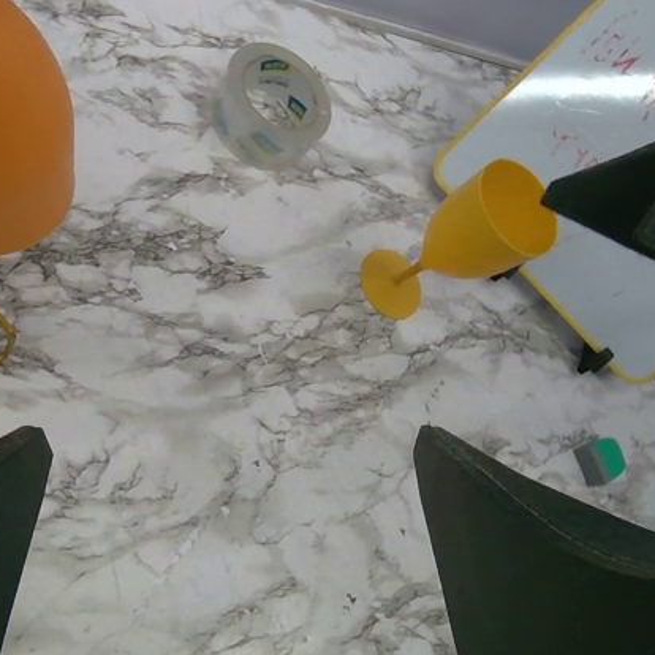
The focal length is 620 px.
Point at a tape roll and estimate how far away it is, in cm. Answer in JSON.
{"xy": [260, 79], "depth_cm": 60.0}
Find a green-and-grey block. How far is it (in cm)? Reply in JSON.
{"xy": [600, 456], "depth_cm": 66.7}
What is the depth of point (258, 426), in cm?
51.9
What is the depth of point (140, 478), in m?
0.46
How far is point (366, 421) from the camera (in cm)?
56.8
